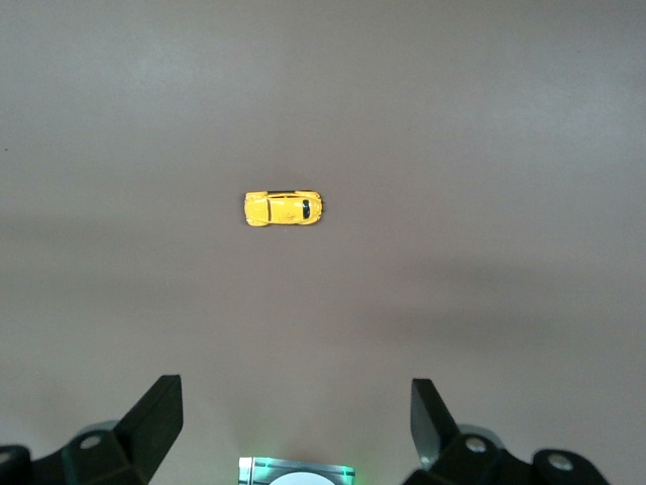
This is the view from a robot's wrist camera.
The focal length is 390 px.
(1) In three-dimensional space, how far apart are the surface at (514, 15) and the surface at (152, 418)? A rough figure will do.
Solution: Roughly 583 mm.
(2) From the camera, how far is the surface at (56, 237)? A rough figure will do.
Solution: Roughly 571 mm.
(3) Does the surface at (270, 469) lie farther from the camera than the surface at (96, 155)? Reply YES or NO.
Solution: YES.
(4) Estimate the distance between the camera and the surface at (521, 258). A rough figure will do.
Solution: Roughly 563 mm.
(5) What's the depth of the surface at (108, 153) in this frame? A rough figure will do.
Solution: Roughly 541 mm.
(6) Need to know if the surface at (514, 15) is further from the camera than the surface at (152, 418). Reply YES or NO.
Solution: YES.
(7) How far are the surface at (56, 237) and the surface at (521, 258) from each other? A rough figure will do.
Solution: Roughly 682 mm.
(8) What's the 3D distance the surface at (270, 469) to the surface at (108, 153)? A rough figure will do.
Solution: Roughly 558 mm.
